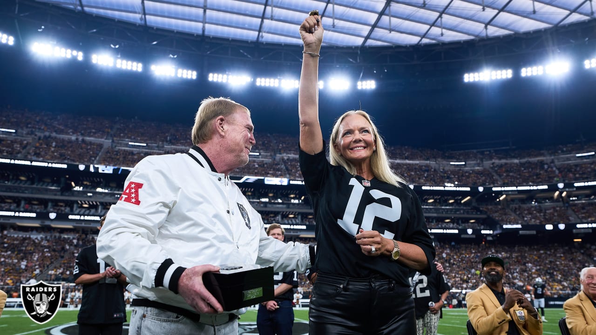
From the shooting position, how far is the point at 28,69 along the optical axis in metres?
32.7

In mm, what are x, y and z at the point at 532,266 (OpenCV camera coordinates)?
(20226, 8536, 31594)

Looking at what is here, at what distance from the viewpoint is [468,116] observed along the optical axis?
39.7 meters

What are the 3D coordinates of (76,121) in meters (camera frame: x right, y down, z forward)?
(-23.24, -4.81, 38.44)

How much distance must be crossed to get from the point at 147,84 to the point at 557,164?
142 feet

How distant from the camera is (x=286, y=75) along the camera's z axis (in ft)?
118

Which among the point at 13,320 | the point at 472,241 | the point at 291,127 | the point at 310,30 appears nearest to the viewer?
the point at 310,30

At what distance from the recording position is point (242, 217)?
2250mm

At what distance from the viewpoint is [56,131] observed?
118 ft

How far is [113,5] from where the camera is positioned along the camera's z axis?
2694 cm

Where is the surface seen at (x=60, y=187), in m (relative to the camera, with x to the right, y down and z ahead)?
(-21.38, 1.82, 32.94)

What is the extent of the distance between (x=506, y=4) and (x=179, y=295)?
2956 cm

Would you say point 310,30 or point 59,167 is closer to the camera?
point 310,30

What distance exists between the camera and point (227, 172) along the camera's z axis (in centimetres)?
242

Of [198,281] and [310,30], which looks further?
[310,30]

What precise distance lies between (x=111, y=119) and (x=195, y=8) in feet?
67.5

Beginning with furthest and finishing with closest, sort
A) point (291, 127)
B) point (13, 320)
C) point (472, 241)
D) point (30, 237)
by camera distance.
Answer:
1. point (291, 127)
2. point (472, 241)
3. point (30, 237)
4. point (13, 320)

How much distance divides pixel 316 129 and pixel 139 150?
38.4m

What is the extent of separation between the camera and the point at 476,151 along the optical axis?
43688 millimetres

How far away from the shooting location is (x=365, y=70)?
35.4 m

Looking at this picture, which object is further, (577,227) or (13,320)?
(577,227)

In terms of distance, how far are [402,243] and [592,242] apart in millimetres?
42542

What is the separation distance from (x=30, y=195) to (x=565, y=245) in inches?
1896
